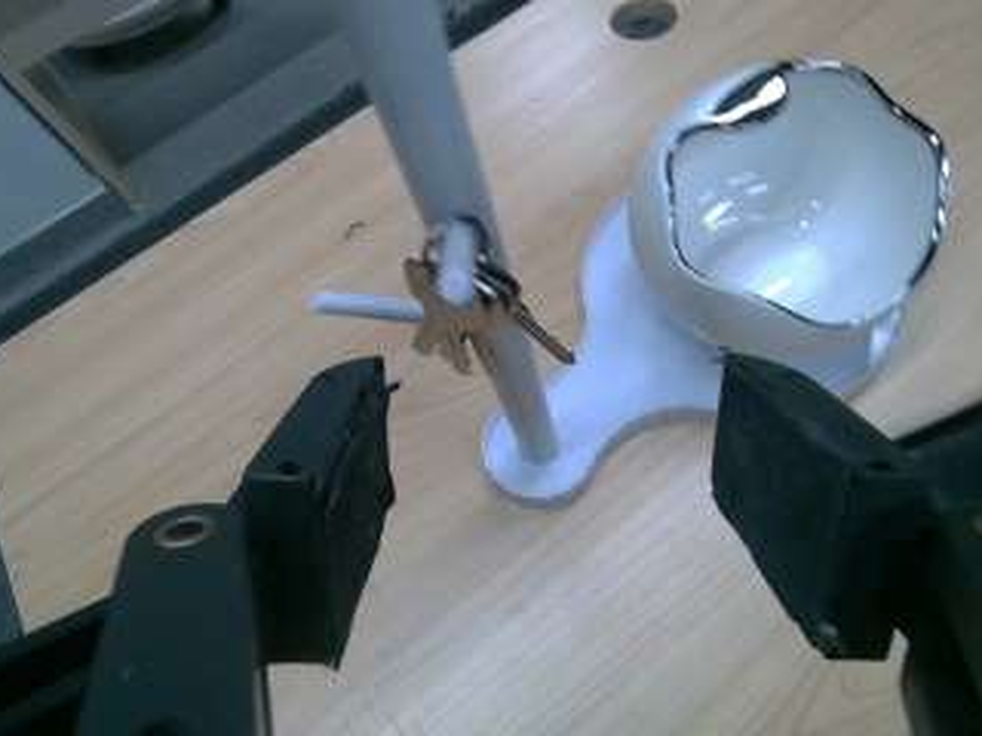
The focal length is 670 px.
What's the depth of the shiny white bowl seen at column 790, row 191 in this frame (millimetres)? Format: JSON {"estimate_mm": 352}
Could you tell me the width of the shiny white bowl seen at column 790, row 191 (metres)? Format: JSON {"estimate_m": 0.124}
